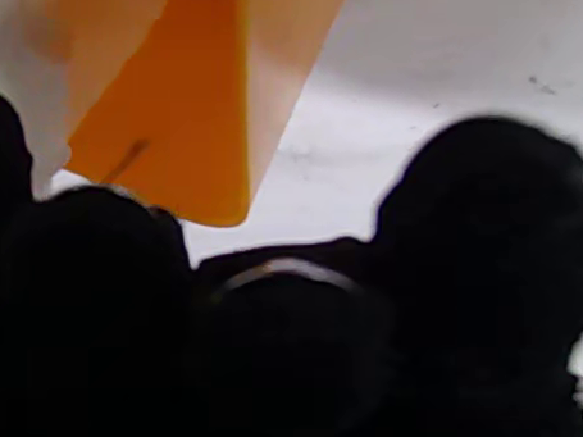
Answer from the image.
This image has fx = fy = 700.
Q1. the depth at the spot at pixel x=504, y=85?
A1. The spot at pixel x=504, y=85 sits about 17 centimetres away.

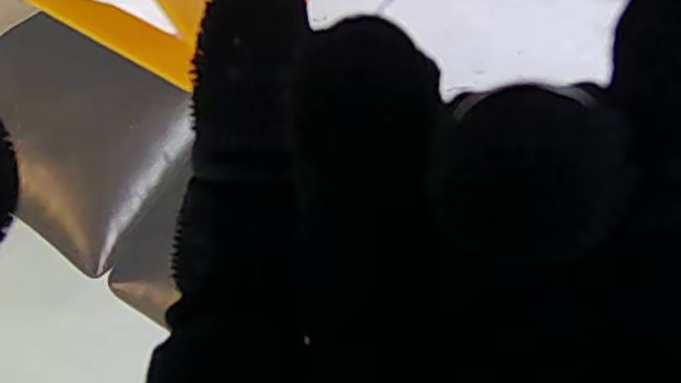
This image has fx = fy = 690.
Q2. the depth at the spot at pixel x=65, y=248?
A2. The spot at pixel x=65, y=248 sits about 55 centimetres away.

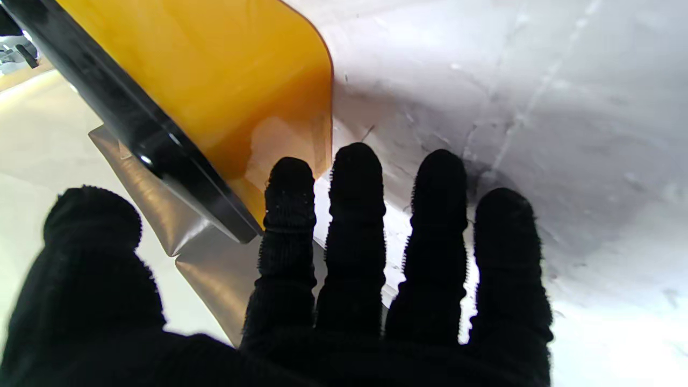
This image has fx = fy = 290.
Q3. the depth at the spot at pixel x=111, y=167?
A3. The spot at pixel x=111, y=167 sits about 58 centimetres away.

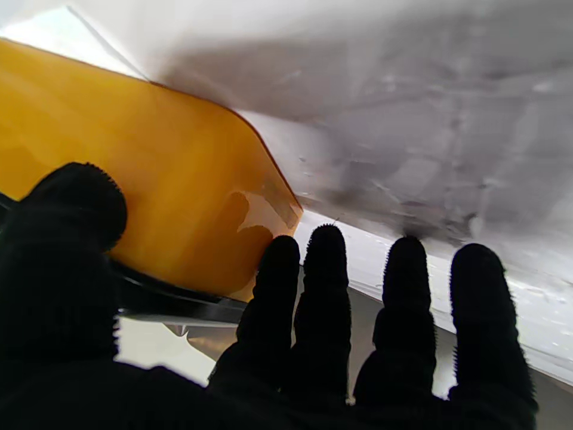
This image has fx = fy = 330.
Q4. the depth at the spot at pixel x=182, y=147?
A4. The spot at pixel x=182, y=147 sits about 11 centimetres away.

